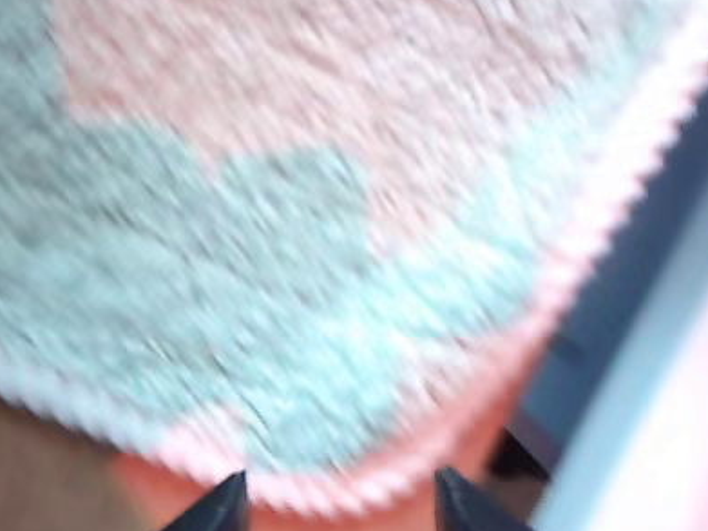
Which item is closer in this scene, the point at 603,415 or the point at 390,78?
the point at 390,78

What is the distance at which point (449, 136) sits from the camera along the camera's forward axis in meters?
0.176

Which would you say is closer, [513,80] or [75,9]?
[75,9]

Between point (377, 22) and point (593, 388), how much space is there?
0.336ft

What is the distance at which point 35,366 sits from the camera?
0.534 feet

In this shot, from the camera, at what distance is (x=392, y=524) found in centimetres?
19.0

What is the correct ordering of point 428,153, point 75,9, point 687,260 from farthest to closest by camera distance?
point 687,260 → point 428,153 → point 75,9

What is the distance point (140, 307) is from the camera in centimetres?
16.6

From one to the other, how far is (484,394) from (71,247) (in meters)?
0.097

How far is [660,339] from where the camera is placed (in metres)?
0.205

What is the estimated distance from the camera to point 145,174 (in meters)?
0.161

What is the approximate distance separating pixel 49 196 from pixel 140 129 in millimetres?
22

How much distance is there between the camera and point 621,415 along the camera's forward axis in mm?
205

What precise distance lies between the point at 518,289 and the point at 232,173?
69 mm

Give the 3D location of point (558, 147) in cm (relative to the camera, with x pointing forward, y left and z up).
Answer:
(18.3, -4.4, 2.5)

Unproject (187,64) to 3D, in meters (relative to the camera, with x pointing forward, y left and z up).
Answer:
(0.159, 0.032, 0.039)

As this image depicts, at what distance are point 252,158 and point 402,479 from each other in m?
0.081

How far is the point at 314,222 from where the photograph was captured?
0.172 metres

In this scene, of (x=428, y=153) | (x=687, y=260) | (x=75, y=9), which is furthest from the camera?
(x=687, y=260)

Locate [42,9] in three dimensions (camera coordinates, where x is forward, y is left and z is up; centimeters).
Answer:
(15.0, 5.7, 4.6)

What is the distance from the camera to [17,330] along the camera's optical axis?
160 millimetres

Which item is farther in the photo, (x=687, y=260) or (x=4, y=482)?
(x=687, y=260)

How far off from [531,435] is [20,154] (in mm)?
131
